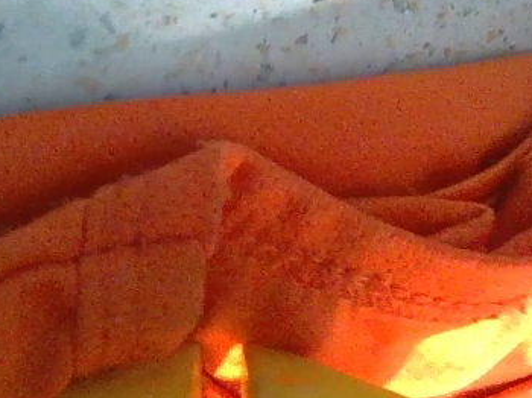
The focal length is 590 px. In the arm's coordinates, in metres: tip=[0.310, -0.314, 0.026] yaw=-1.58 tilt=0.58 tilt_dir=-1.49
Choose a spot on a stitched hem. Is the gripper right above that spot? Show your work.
Stitched hem: pixel (303, 252)
Going straight down, the gripper lands at: (219, 375)
Offset right in the picture ≈ 0.009 m
Offset up in the picture ≈ 0.023 m
Picture right, in the arm's axes = (cos(yaw), sin(yaw)) = (cos(-1.58), sin(-1.58)) = (-0.009, -1.000)
Picture up, in the arm's axes = (-sin(yaw), cos(yaw)) = (1.000, -0.009)
Move = offset right × picture right + offset up × picture up = 0.009 × (-0.009, -1.000) + 0.023 × (1.000, -0.009) = (0.023, -0.009) m
Target = tip + move = (0.310, -0.314) + (0.023, -0.009) = (0.333, -0.323) m
Length of the move = √(0.023² + (-0.009)²) = 0.025 m
Lined up (within 0.02 m)? 0.025 ≥ 0.02, so no
